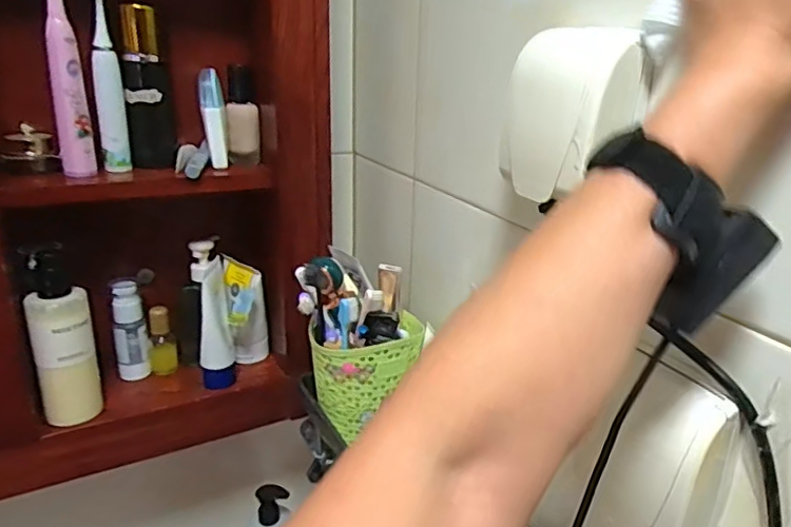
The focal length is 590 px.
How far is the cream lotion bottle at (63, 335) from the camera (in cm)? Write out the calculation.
Edges: (45, 244), (76, 426)
Physical span ≈ 18.6 cm
Apparent span = √((76 - 45)² + (426 - 244)²) = 185 px
Depth = focal length × physical span / apparent span = 590 × 18.6 / 185 = 59.3 cm
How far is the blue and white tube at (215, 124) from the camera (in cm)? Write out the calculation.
Edges: (207, 67), (219, 170)
Physical span ≈ 11.0 cm
Apparent span = √((219 - 207)² + (170 - 67)²) = 104 px
Depth = focal length × physical span / apparent span = 590 × 11.0 / 104 = 62.4 cm
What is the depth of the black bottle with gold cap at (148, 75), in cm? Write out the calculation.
Edges: (137, 3), (157, 168)
Physical span ≈ 17.4 cm
Apparent span = √((157 - 137)² + (168 - 3)²) = 166 px
Depth = focal length × physical span / apparent span = 590 × 17.4 / 166 = 61.8 cm
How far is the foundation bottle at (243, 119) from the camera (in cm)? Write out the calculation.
Edges: (239, 63), (245, 162)
Physical span ≈ 11.0 cm
Apparent span = √((245 - 239)² + (162 - 63)²) = 99 px
Depth = focal length × physical span / apparent span = 590 × 11.0 / 99 = 65.6 cm
